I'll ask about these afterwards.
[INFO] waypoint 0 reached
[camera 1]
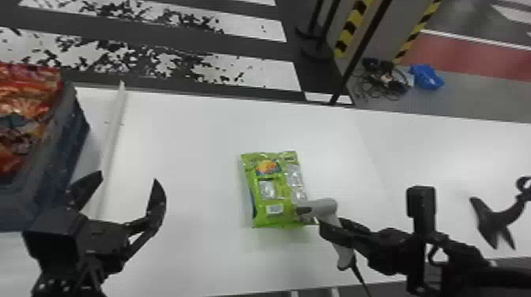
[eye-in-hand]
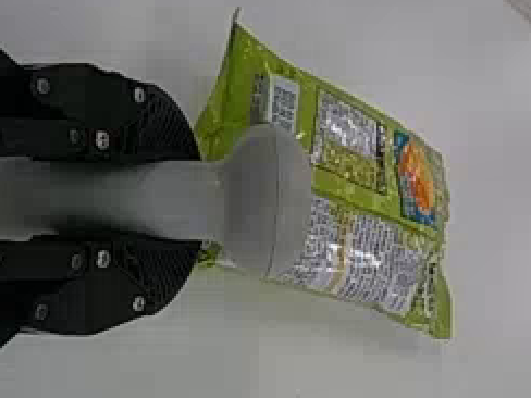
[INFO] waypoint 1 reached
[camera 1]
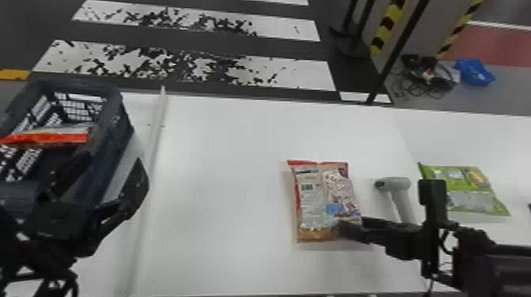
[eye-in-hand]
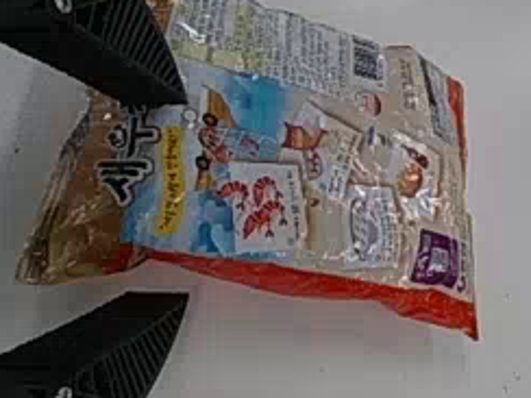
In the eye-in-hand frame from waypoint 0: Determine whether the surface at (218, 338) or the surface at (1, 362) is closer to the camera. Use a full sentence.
Depth-wise, of the surface at (218, 338) and the surface at (1, 362), the nearer is the surface at (1, 362).
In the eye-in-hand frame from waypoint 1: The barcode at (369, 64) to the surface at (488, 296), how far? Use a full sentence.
The distance from the barcode at (369, 64) to the surface at (488, 296) is 17.1 centimetres.
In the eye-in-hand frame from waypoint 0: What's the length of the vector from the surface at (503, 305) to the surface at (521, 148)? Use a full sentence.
The 3D distance between the surface at (503, 305) and the surface at (521, 148) comes to 21.0 centimetres.
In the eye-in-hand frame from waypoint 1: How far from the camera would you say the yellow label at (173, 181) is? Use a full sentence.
The estimated depth of the yellow label at (173, 181) from the camera is 18.6 centimetres.
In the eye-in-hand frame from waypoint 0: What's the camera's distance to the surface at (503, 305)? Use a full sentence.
The estimated depth of the surface at (503, 305) from the camera is 43.4 centimetres.
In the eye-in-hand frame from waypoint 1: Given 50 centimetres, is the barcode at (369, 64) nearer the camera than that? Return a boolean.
True
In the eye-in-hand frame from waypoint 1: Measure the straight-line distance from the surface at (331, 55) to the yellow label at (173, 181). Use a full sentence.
The Euclidean distance from the surface at (331, 55) to the yellow label at (173, 181) measures 10.9 centimetres.
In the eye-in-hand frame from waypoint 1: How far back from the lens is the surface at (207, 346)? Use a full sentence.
Measured from the camera, the surface at (207, 346) is 21.3 centimetres away.
